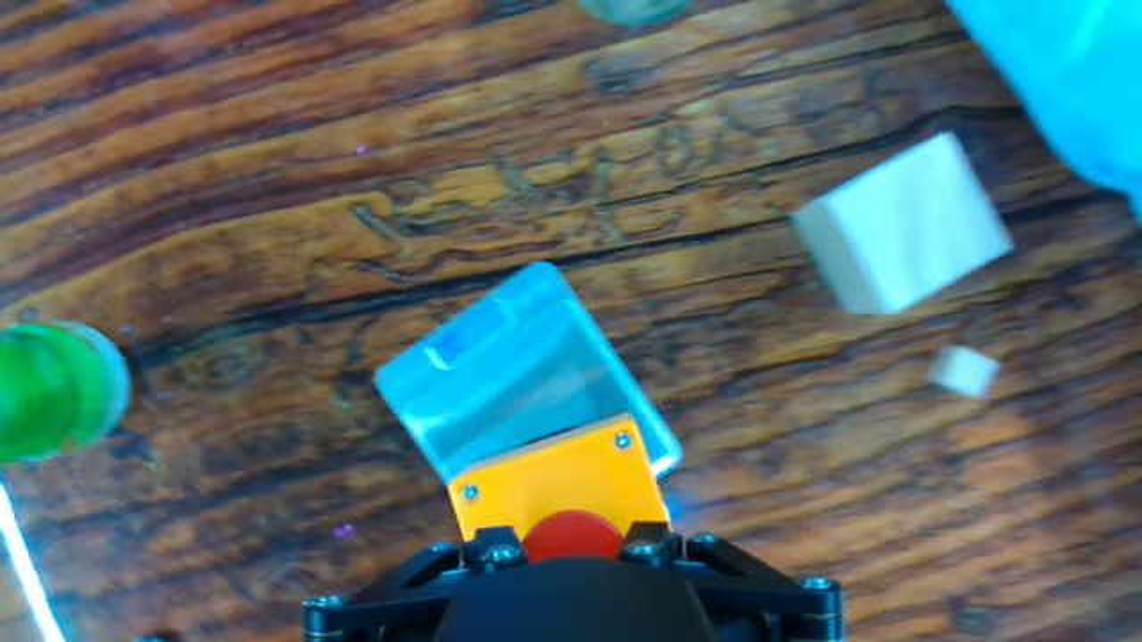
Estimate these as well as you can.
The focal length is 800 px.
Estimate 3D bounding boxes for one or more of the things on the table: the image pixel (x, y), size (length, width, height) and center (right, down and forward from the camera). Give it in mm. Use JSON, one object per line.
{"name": "small white cube", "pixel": [919, 222], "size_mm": [67, 60, 62], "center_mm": [151, -43, 384]}
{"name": "small white cube", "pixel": [960, 370], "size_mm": [26, 22, 21], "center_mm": [195, 25, 406]}

